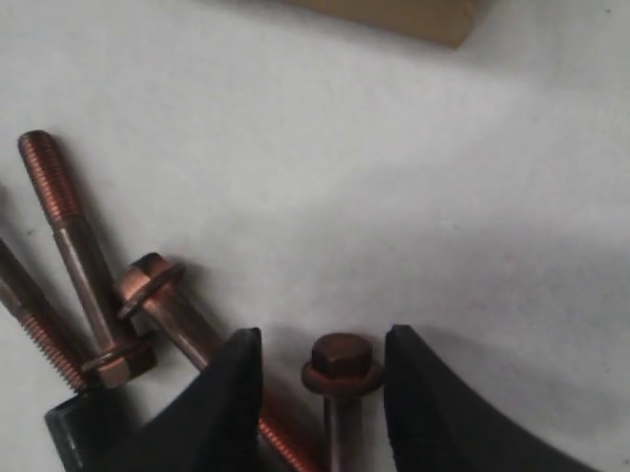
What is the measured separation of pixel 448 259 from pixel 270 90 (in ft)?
0.205

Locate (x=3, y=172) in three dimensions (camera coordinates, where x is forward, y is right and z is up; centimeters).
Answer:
(14.0, -9.1, 1.2)

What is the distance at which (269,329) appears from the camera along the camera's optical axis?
0.425ft

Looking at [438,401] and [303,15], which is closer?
[438,401]

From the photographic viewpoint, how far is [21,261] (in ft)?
0.458

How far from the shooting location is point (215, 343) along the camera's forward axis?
0.122m

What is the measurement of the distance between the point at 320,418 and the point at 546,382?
0.057 meters

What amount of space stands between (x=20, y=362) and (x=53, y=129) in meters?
0.069

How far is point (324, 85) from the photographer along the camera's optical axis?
0.403ft

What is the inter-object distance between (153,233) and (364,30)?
3.05 inches

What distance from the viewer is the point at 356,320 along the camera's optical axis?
0.412 feet

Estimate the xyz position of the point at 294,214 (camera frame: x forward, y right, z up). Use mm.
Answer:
(126, -7, 0)

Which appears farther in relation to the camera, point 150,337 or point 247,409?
point 150,337

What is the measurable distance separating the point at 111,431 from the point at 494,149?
12.3cm

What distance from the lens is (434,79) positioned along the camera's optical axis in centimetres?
11.8

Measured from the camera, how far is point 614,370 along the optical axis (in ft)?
0.381

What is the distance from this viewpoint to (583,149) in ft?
0.374

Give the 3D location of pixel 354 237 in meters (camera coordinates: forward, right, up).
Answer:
(0.124, 0.009, -0.006)

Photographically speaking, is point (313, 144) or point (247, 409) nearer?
point (247, 409)

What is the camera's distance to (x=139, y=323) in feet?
0.429
